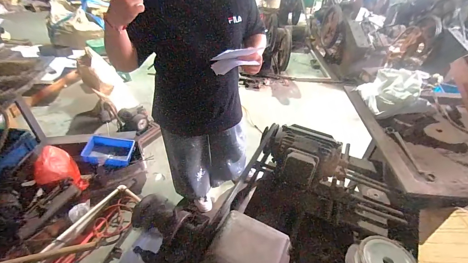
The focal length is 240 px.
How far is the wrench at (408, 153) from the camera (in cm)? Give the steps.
Edges: (387, 127), (432, 181)
True span across the view ≈ 27.3 cm
Span in pixels = √((432 - 387)² + (181 - 127)²) = 70 px
Distance from the camera = focal length · true span / span in pixels = 240 · 27.3 / 70 = 93.6 cm
